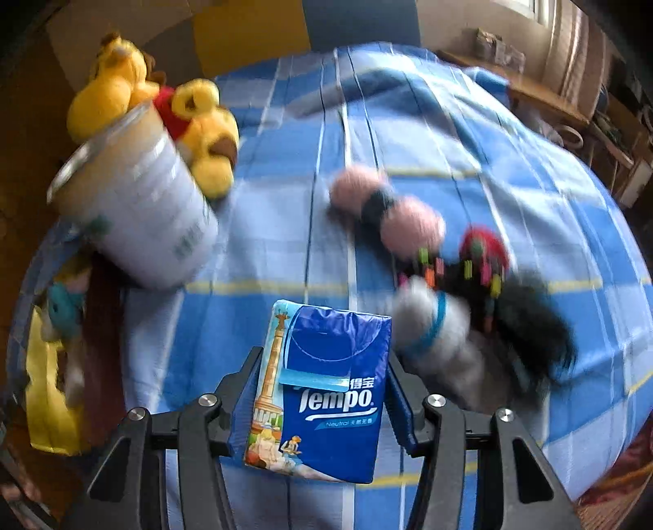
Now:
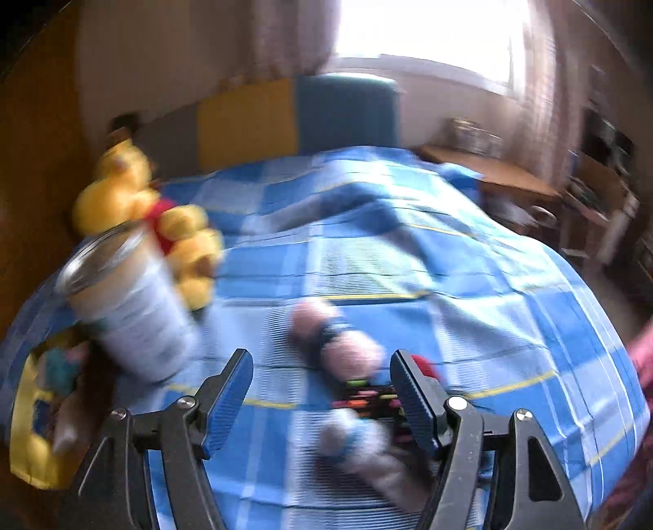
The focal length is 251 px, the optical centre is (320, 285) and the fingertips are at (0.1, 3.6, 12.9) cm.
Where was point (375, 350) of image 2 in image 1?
[438, 219]
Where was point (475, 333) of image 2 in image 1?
[529, 220]
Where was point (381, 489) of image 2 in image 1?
[459, 391]
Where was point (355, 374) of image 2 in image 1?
[421, 243]
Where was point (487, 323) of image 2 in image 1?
[538, 212]
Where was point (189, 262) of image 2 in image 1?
[205, 142]
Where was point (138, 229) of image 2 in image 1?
[139, 106]
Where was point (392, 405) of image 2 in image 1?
[470, 277]
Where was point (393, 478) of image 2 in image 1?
[473, 376]
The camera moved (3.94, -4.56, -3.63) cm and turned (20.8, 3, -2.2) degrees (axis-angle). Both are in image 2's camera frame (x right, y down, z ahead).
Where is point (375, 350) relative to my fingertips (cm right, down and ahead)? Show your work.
Same point in image 1: (438, 219)
Lens distortion: too large to triangulate
Estimated depth: about 24.4 cm
Right of the camera: about 5.6 cm
Down from the camera: about 6.6 cm
Offset = (right, down, depth) - fingertips = (5.6, 6.6, 24.4) - (0.1, 3.6, 12.9) = (5.5, 3.0, 11.5) cm
If I closed now, would that point be between the fingertips? no
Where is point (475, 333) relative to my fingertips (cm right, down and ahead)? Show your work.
Same point in image 1: (529, 220)
Lens distortion: too large to triangulate
Estimated depth: about 27.4 cm
Right of the camera: about 19.9 cm
Down from the camera: about 6.2 cm
Offset = (right, down, depth) - fingertips = (19.9, 6.2, 27.4) - (0.1, 3.6, 12.9) = (19.8, 2.6, 14.5) cm
If I closed now, would that point be between the fingertips? no
